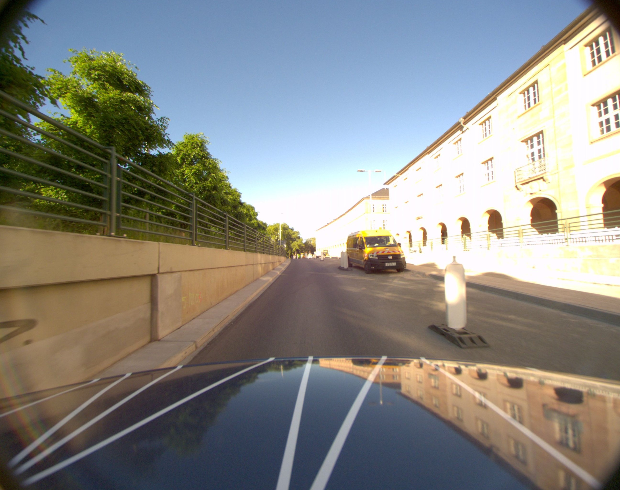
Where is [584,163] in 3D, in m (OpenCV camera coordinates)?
(15.79, -4.84, 12.56)

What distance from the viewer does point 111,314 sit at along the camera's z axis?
9.07 ft

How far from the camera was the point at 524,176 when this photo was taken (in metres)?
15.8

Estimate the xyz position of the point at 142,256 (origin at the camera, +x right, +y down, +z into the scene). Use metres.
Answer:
(-2.46, 0.13, 3.17)

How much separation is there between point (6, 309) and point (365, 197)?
5224 cm

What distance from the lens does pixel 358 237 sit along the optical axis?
13.7 m

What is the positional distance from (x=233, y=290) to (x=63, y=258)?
495 centimetres

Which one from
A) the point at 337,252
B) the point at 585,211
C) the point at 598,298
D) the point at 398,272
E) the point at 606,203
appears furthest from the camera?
the point at 337,252

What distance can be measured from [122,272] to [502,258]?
16416 millimetres

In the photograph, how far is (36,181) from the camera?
2.11 meters

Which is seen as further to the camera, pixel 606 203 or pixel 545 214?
pixel 545 214

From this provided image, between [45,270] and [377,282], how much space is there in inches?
368

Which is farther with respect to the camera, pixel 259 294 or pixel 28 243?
pixel 259 294

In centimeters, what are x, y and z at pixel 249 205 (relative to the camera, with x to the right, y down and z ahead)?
(-1288, -884, 4562)

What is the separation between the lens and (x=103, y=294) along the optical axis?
260cm

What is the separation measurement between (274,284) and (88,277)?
303 inches

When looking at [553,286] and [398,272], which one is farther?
[398,272]

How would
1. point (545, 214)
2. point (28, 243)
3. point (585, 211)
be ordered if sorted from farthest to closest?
point (545, 214) → point (585, 211) → point (28, 243)

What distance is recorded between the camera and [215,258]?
18.4 ft

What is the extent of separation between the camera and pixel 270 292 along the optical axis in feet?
26.8

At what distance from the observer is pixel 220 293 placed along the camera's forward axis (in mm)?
5875

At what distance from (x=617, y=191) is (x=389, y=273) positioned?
14805 mm

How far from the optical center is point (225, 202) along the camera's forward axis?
63.0 feet
